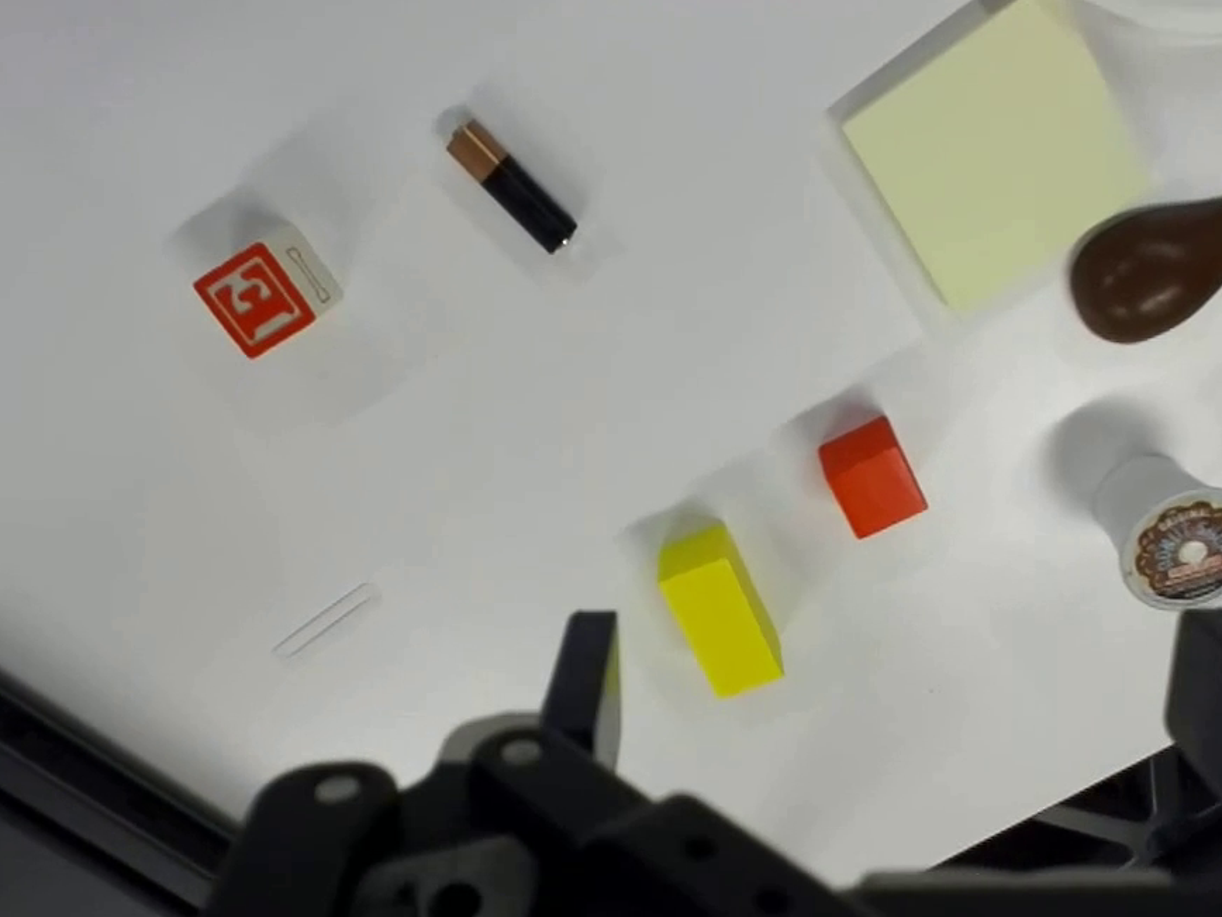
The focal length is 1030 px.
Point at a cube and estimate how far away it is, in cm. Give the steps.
Position in the image: (873, 478)
Edge pixels: (848, 432), (892, 525)
Apparent size = √((892 - 848)² + (525 - 432)²) = 103 px
True size ≈ 3.8 cm
Distance from the camera = focal length × true size / apparent size = 1030 × 3.8 / 103 = 38.0 cm
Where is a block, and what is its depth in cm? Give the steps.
Position in the image: (724, 616)
Edge pixels: (682, 533), (752, 689)
Apparent size = √((752 - 682)² + (689 - 533)²) = 171 px
True size ≈ 6.8 cm
Distance from the camera = focal length × true size / apparent size = 1030 × 6.8 / 171 = 41.0 cm
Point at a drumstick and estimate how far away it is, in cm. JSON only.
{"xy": [1166, 269], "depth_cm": 35.1}
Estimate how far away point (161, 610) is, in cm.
42.1
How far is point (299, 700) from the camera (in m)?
0.44
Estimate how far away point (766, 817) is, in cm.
47.7
